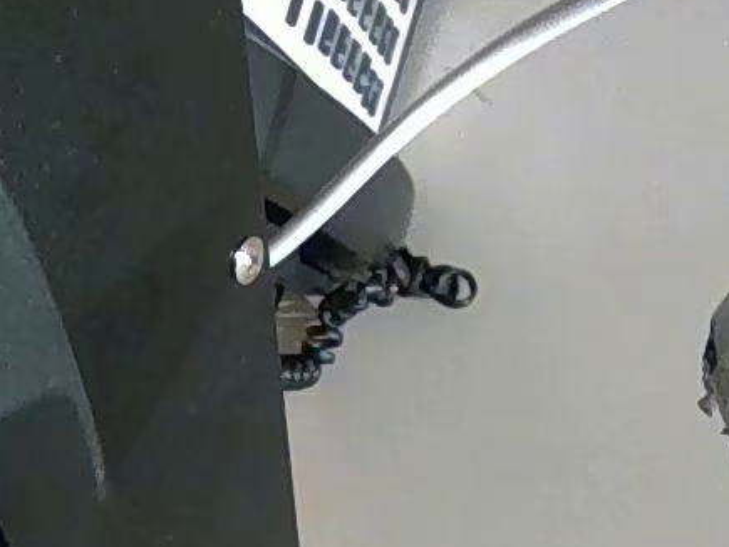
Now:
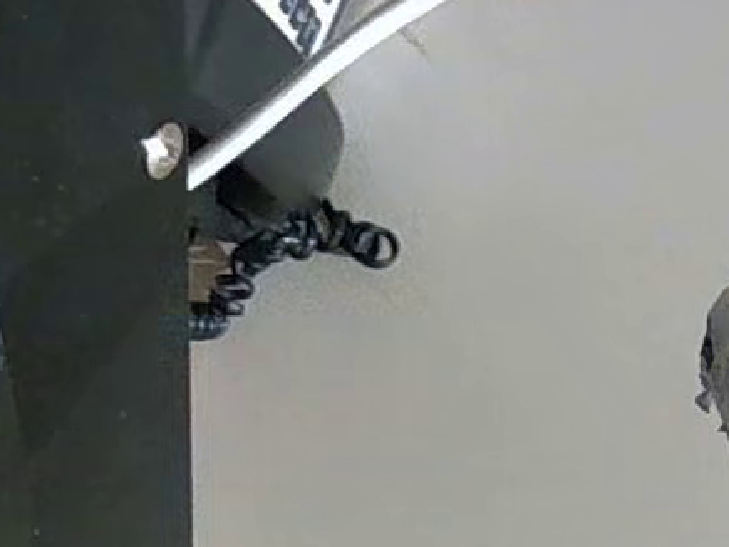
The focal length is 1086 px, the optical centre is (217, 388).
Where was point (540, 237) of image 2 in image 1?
[614, 265]
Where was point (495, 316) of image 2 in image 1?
[577, 343]
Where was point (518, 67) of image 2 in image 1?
[577, 108]
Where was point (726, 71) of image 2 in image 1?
out of view
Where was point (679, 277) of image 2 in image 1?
out of view
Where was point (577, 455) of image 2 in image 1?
[670, 469]
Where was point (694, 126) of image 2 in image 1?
out of view
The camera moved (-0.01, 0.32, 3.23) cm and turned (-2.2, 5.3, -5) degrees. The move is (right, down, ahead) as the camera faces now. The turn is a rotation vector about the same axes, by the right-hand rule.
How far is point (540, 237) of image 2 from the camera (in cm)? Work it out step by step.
Same point in image 1: (614, 265)
Lens distortion: small
Without the rotation = (614, 265) rotated by (2.2, -5.3, 5) degrees = (516, 257)
Disparity in x = 516 - 540 = -24 px
Pixels from centre = 516 - 217 = 299 px
Depth = (focal length * move right - pixels from centre * move ahead) / disparity = (1086 * (-0.01) - 299 * 3.23) / (-24) = (-10.86 - 965.77) / (-24) = -976.63 / (-24) = 40.7 cm
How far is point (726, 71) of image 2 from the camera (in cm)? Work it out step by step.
Same point in image 1: out of view, so can't triangulate
Depth by eye ≈ 39.3 cm
